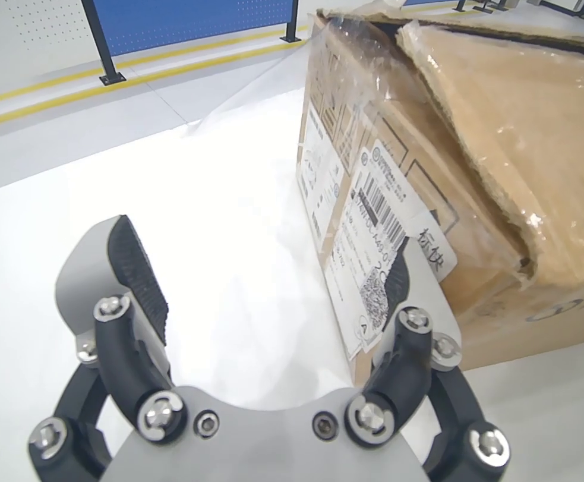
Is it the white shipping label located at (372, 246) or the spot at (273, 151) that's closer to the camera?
the white shipping label located at (372, 246)
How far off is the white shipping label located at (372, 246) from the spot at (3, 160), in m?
1.769 meters
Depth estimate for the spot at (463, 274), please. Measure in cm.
9.5 centimeters
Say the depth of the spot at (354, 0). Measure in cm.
240.4 centimeters
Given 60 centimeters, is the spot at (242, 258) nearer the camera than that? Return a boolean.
true
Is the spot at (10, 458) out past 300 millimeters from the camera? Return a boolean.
false
